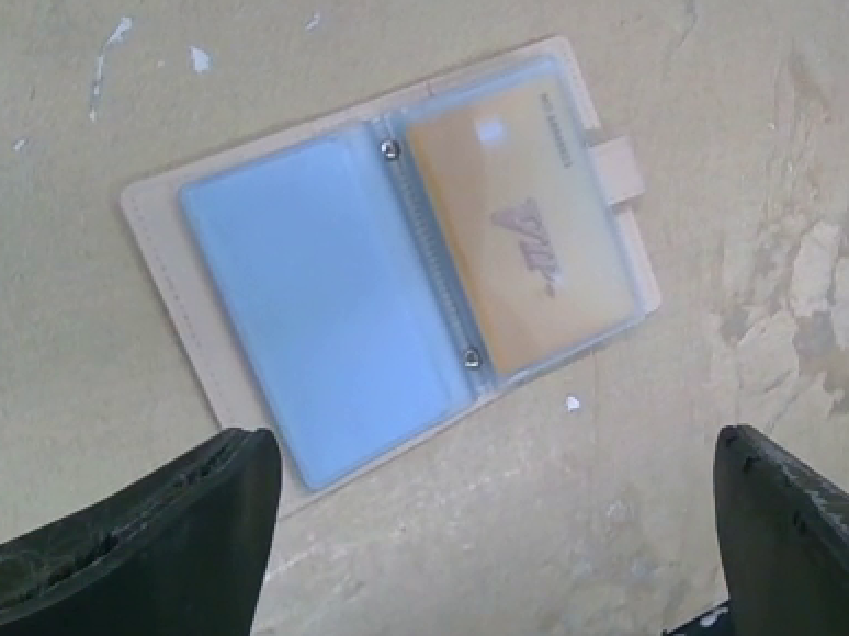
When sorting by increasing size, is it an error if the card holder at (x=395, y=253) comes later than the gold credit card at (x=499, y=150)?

no

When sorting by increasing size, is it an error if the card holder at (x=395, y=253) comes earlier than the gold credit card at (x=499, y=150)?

yes

